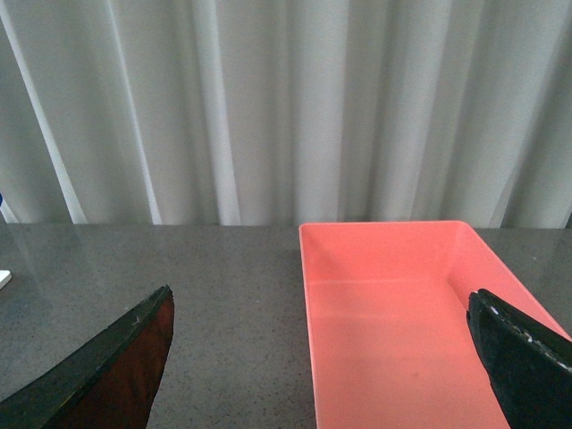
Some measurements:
How far away is the empty bin located at (402, 332) from the hand's fingertips? Use centimeters. A rough figure will do.

42 cm.

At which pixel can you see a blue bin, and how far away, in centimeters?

I can't spot any blue bin.

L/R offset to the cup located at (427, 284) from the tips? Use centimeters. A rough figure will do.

I can't find the cup in this picture.

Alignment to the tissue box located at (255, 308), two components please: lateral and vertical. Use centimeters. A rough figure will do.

This photo doesn't show any tissue box.

